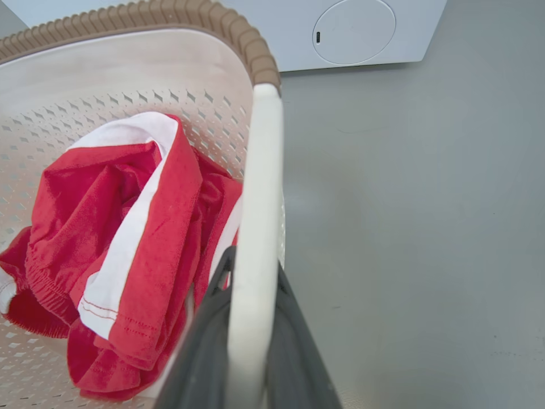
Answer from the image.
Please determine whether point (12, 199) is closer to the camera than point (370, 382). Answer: yes
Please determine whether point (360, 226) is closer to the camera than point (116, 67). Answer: no
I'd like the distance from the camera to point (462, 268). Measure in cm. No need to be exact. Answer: Approximately 34 cm.
